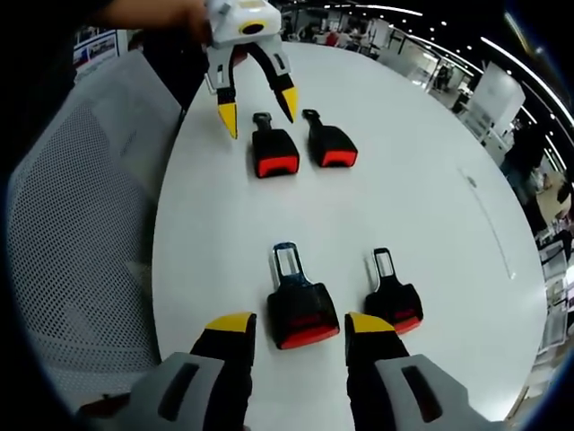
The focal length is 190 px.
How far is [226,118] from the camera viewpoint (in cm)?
19.5

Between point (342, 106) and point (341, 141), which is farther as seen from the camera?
point (342, 106)

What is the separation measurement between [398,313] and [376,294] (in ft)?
0.09

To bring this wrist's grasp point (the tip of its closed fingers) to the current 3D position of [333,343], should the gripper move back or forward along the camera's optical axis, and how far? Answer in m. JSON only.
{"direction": "forward", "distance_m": 0.020}

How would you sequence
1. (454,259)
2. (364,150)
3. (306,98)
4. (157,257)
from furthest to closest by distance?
(306,98), (364,150), (454,259), (157,257)

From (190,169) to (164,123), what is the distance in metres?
0.15

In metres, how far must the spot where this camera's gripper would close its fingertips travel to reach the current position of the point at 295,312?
0.007

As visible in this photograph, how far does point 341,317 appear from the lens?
0.16 metres

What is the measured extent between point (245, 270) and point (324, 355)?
0.354 feet

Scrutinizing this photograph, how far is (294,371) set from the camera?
13.0cm

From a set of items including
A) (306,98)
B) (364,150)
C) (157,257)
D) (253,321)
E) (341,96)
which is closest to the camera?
(253,321)

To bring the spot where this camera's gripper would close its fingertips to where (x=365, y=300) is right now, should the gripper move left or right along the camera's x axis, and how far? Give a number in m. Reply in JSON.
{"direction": "right", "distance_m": 0.066}

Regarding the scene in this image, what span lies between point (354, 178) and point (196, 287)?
0.753ft

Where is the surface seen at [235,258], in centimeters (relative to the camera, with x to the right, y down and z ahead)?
(-5.5, 3.4, 17.5)

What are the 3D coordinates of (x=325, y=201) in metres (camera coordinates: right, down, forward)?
(0.037, -0.024, 0.218)

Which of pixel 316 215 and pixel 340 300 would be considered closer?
pixel 340 300

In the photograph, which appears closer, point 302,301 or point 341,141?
point 302,301

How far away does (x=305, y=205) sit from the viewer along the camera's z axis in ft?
0.70

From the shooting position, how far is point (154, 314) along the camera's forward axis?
0.440 ft

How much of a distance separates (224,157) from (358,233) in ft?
0.65

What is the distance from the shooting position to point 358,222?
0.689 ft

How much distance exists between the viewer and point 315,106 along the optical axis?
338 millimetres

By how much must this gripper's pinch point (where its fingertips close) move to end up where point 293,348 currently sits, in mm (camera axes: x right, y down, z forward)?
(-3, 49, 15)

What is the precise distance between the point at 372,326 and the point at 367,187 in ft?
0.64

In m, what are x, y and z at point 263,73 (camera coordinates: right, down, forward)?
(-0.089, -0.446, 0.437)

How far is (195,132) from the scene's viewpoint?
0.865ft

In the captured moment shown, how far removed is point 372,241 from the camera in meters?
0.20
